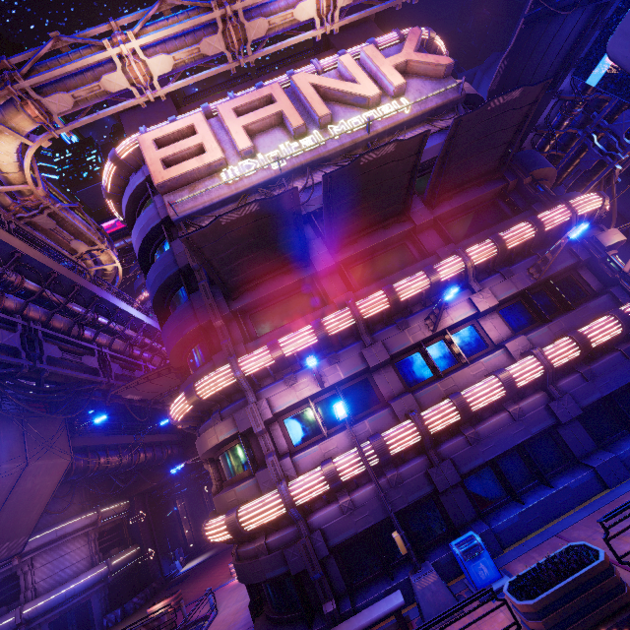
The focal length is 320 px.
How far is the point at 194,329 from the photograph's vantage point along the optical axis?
530 inches

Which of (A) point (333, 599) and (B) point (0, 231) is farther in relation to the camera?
(B) point (0, 231)

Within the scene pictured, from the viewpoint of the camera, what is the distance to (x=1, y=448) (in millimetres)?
14984

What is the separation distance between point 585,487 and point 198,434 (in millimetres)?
14217

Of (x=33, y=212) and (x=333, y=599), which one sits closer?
(x=333, y=599)

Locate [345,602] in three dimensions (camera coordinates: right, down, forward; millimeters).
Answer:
(948, 9091, 9945)

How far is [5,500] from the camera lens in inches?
602

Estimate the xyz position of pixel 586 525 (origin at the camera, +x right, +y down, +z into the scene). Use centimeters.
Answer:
(795, 616, 923)

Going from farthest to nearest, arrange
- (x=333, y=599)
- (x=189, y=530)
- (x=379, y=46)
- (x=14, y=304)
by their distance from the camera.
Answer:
(x=189, y=530) → (x=379, y=46) → (x=14, y=304) → (x=333, y=599)

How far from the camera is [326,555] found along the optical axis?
10.2 metres

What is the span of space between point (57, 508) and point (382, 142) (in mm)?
39374

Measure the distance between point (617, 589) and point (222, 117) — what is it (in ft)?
66.8

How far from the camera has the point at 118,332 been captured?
67.7 ft

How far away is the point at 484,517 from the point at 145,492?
39112 mm

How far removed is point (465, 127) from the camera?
11391 millimetres

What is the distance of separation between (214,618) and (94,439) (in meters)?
14.5

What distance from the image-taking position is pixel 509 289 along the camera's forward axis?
12992 mm

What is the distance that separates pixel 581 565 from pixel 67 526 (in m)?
36.7

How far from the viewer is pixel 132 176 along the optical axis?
1691 cm

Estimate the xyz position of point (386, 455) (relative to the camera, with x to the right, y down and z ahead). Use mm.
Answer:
(2354, 4627, 10391)

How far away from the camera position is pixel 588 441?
1127 cm

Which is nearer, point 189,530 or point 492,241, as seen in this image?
point 492,241

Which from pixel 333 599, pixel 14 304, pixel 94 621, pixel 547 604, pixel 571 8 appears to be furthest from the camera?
pixel 94 621
